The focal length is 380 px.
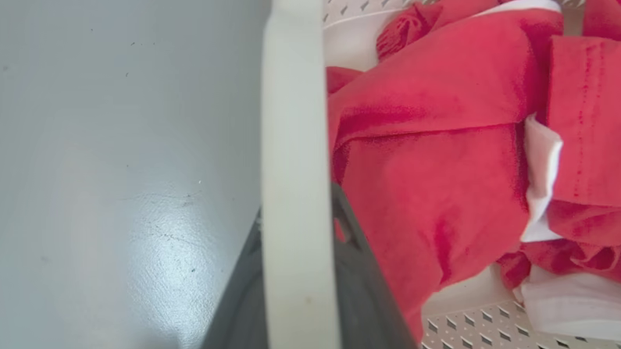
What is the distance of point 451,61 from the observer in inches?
5.65

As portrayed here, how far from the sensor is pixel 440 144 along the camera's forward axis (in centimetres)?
14.5

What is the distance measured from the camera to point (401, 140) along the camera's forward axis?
145 millimetres

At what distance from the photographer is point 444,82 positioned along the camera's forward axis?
142 millimetres

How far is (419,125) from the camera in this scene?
0.142 meters

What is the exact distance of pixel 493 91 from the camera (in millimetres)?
147

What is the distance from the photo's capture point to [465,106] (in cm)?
14.3

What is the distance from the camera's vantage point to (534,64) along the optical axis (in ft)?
0.501
